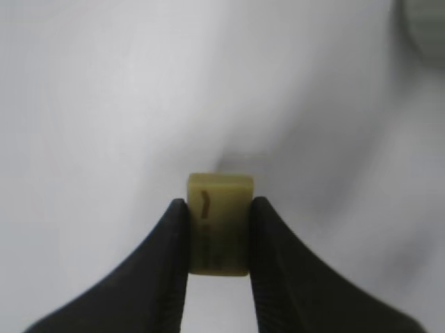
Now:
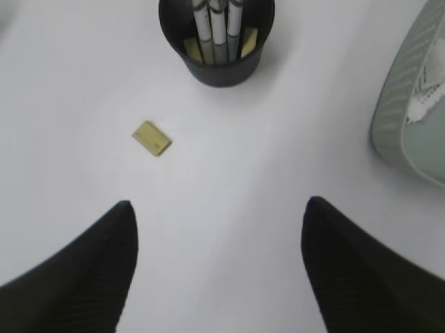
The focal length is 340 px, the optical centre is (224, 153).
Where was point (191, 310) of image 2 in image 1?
out of view
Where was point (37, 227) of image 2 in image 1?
out of view
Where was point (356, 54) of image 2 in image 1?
out of view
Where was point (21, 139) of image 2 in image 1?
out of view
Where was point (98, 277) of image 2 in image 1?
on the gripper
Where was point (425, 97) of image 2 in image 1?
out of view
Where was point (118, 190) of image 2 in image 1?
out of view
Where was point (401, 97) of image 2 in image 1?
out of view
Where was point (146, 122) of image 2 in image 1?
out of view
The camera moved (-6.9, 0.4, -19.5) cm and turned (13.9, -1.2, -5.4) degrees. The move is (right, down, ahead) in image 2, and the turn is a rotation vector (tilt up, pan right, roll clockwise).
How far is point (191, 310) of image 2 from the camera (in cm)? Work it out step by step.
Same point in image 1: out of view, so can't triangulate
Depth by eye ≈ 34.7 cm
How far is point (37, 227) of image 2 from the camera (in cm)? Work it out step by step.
Same point in image 1: out of view, so can't triangulate
Depth by eye ≈ 35.0 cm
